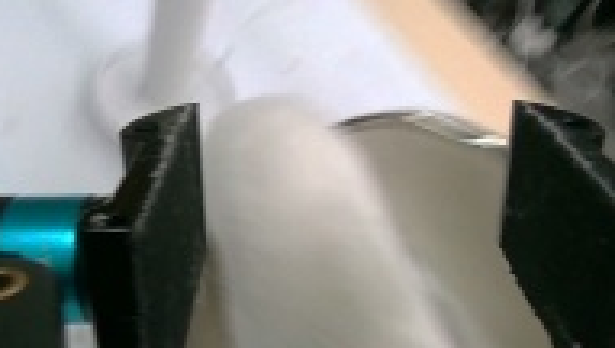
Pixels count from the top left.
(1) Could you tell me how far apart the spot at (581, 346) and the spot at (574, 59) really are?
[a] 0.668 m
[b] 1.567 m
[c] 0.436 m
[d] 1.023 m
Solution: b
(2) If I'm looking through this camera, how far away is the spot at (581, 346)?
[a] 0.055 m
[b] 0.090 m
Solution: b
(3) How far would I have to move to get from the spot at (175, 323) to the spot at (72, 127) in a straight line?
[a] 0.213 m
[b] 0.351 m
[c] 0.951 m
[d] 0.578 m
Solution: a
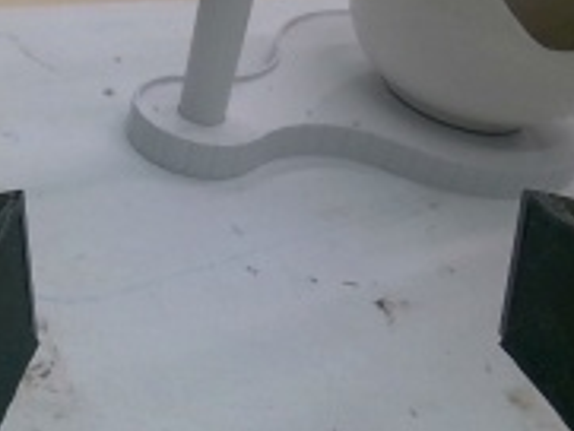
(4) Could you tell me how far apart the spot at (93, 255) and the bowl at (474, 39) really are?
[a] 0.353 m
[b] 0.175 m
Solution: b
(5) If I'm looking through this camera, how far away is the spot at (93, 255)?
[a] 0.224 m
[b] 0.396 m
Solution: a
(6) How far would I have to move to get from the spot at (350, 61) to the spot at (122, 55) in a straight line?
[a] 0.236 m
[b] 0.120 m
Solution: b
